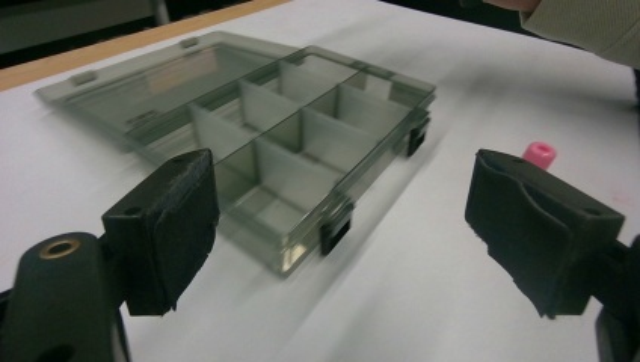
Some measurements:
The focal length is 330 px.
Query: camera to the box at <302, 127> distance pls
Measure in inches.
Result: about 9.5 inches
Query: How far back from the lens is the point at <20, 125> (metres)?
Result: about 0.264 metres
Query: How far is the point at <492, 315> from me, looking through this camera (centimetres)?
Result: about 17.0 centimetres
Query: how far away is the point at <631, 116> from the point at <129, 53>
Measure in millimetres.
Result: about 550 millimetres
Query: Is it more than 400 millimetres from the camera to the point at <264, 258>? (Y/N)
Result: N
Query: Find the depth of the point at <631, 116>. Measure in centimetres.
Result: about 33.6 centimetres
